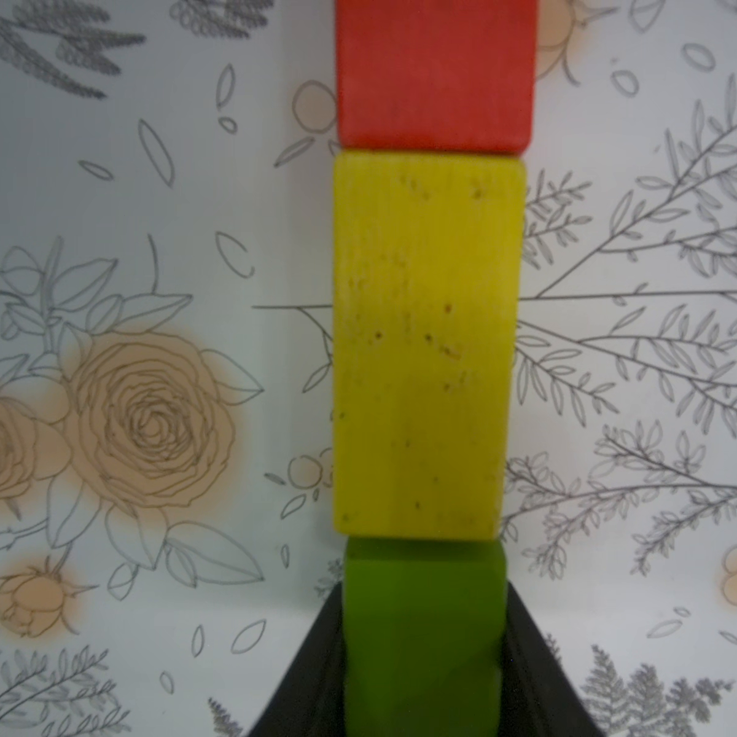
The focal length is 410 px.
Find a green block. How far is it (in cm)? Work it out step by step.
Location: (424, 589)
Edge pixels: (344, 637), (502, 637)
Apparent span = 502 - 344 = 158 px
Real span ~ 2.8 cm
Depth = focal length * real span / apparent span = 410 * 2.8 / 158 = 7.3 cm
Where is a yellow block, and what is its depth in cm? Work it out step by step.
Location: (428, 210)
Edge pixels: (417, 538), (431, 154)
Apparent span = sqrt((431 - 417)**2 + (538 - 154)**2) = 384 px
Real span ~ 5.8 cm
Depth = focal length * real span / apparent span = 410 * 5.8 / 384 = 6.2 cm
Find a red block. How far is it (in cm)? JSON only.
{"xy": [407, 85], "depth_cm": 6.0}
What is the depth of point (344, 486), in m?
0.071
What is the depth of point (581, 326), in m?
0.096
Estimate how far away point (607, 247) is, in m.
0.093
